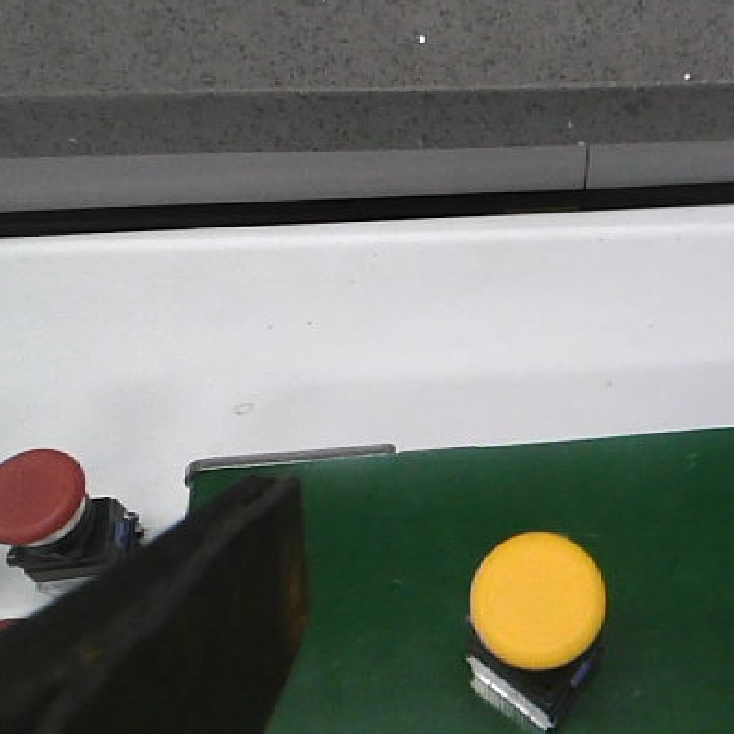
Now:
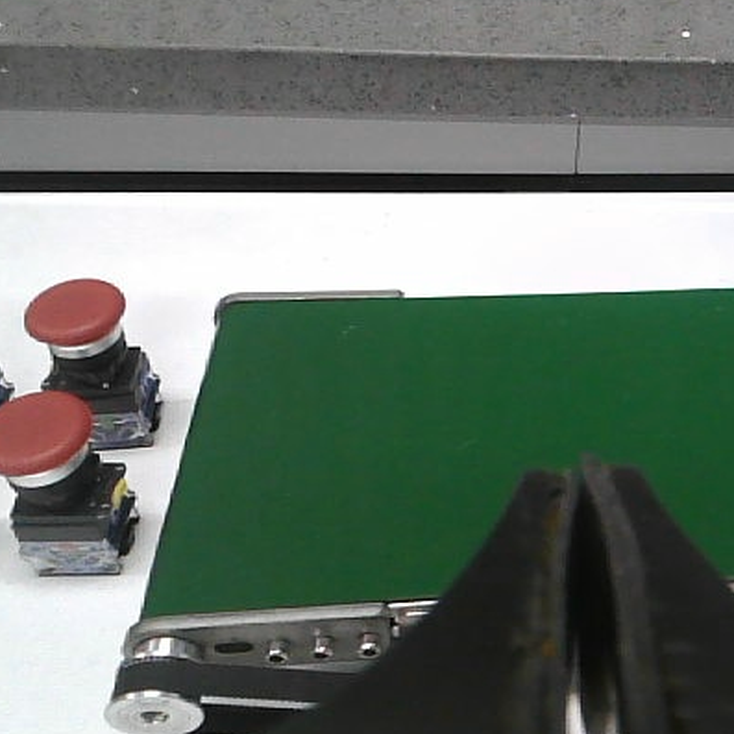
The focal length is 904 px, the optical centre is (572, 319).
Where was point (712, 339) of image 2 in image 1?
out of view
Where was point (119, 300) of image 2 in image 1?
[78, 474]
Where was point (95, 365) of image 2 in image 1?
[58, 546]
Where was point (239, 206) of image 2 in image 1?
[209, 249]
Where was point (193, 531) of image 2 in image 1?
out of view
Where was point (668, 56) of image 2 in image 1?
[692, 79]
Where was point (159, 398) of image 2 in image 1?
[138, 527]
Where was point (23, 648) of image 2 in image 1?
out of view
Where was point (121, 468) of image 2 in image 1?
hidden
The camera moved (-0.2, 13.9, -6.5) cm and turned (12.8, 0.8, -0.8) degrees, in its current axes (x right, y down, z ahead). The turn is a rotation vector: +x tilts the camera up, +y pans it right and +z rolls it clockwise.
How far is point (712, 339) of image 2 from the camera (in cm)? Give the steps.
Same point in image 1: out of view, so can't triangulate
Estimated depth ≈ 39.4 cm
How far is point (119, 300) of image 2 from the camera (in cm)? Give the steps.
Same point in image 1: (78, 474)
Lens distortion: small
Corrected for the turn = (78, 474) rotated by (-12.8, -0.8, 0.8) degrees = (24, 688)
Parallax in y = 688 - 300 = 388 px
Pixels from centre = 688 - 319 = 369 px
Depth = (focal length * move down - pixels from centre * move ahead) / parallax = (904 * 13.9 - 369 * (-6.5)) / 388 = (12565.6 - (-2398.5)) / 388 = 14964.1 / 388 = 38.6 cm
